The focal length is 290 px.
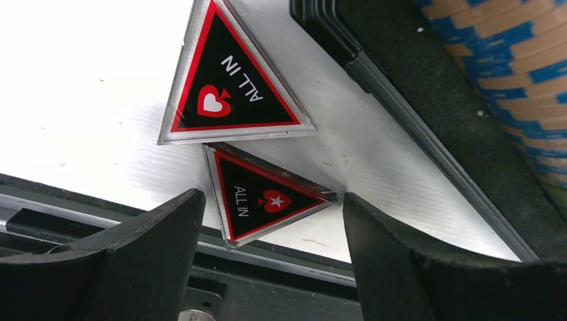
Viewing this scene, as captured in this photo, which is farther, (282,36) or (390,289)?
(282,36)

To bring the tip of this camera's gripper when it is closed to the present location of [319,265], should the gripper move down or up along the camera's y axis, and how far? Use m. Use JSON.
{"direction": "down", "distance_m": 0.050}

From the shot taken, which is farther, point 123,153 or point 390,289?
point 123,153

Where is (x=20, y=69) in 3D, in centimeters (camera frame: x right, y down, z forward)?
(-11.0, -4.0, 12.0)

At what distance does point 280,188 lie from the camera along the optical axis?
148 mm

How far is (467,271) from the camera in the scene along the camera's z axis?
48mm

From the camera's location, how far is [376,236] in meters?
0.094

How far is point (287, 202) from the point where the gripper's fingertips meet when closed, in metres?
0.009

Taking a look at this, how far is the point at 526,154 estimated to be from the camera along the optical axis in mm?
72

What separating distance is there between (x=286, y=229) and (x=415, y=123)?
11.2 cm

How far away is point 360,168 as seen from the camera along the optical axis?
142mm

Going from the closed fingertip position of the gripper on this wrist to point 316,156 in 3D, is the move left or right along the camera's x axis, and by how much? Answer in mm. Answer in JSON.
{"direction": "right", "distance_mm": 22}

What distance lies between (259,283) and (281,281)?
15mm

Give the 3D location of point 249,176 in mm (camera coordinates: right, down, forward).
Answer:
(-16, 6, 144)

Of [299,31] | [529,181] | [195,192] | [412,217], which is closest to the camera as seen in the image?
[529,181]

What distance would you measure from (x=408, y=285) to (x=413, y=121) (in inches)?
1.58

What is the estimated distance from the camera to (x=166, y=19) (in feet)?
0.354

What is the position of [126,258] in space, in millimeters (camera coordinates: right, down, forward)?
(-42, 25, 77)

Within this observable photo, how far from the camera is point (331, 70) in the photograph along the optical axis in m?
0.117

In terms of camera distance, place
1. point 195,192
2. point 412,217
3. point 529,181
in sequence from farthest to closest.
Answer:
point 412,217, point 195,192, point 529,181

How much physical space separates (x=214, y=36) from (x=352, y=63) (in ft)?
0.211

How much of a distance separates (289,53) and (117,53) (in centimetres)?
6.9

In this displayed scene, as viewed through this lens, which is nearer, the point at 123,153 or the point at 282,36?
the point at 282,36

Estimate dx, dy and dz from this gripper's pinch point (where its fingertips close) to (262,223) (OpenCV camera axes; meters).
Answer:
(-0.006, 0.016, 0.011)

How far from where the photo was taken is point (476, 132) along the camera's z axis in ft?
0.238

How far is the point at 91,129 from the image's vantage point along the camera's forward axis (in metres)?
0.135

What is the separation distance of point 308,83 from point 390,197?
0.076 meters
